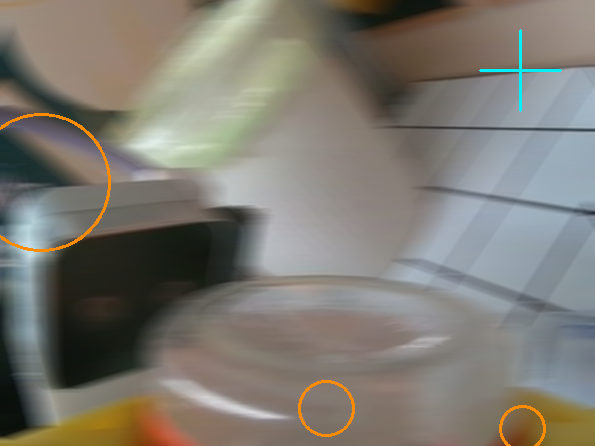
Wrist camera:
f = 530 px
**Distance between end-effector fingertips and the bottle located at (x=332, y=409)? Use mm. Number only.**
35

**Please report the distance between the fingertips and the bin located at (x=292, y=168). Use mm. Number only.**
412

